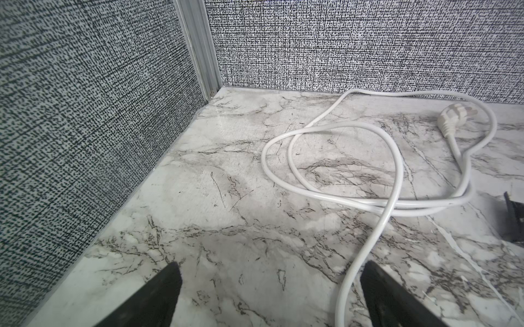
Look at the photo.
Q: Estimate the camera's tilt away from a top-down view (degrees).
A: 45°
